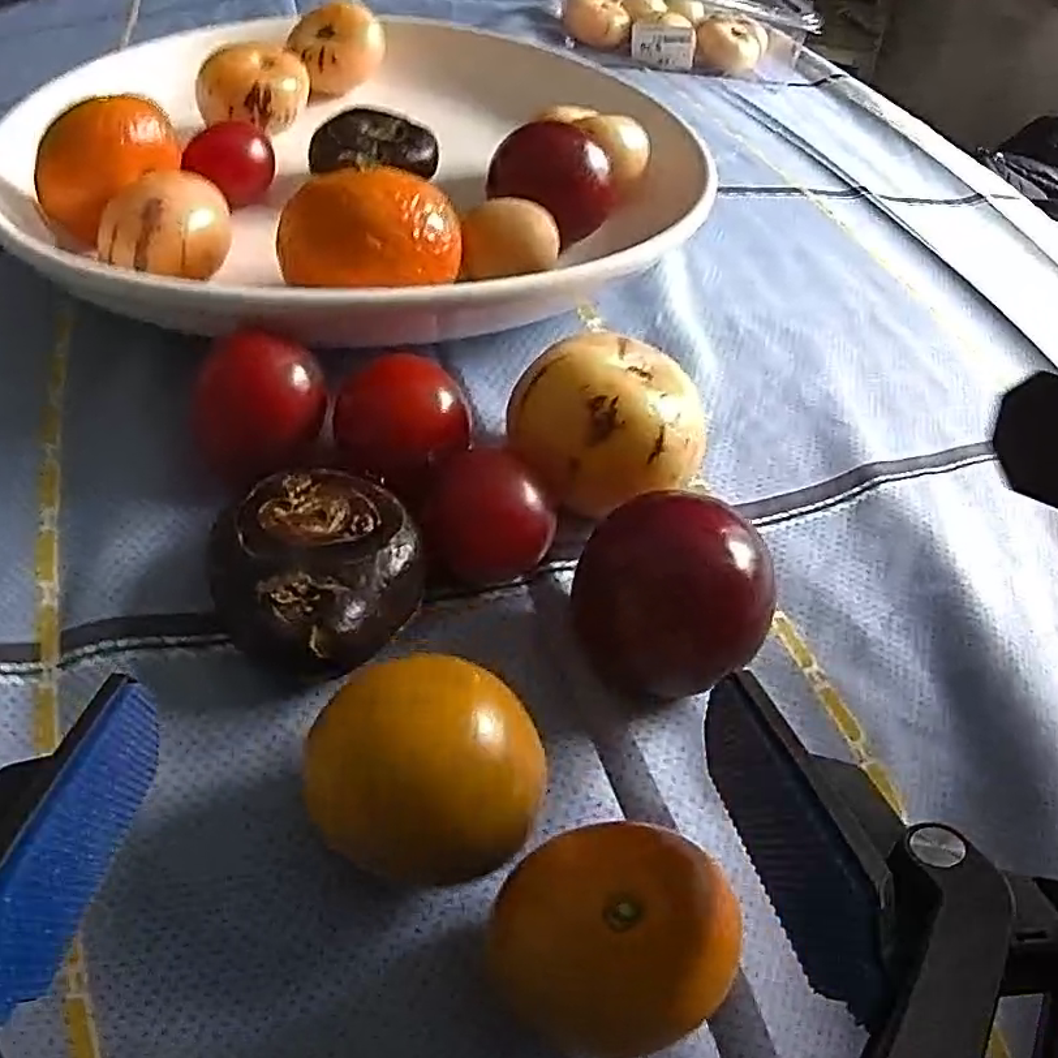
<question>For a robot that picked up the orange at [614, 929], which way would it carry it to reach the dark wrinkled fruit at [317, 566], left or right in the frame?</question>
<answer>left</answer>
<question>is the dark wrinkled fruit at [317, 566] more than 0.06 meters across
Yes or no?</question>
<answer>no</answer>
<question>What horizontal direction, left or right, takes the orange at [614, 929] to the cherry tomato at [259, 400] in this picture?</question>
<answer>left</answer>
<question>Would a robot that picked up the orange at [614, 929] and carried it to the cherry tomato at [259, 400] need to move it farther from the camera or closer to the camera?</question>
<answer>farther</answer>
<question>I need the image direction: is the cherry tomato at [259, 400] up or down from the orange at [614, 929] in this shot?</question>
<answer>up</answer>
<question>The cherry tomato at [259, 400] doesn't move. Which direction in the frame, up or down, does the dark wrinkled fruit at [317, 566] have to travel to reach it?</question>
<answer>up</answer>
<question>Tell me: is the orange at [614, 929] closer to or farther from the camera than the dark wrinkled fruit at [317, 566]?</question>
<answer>closer</answer>
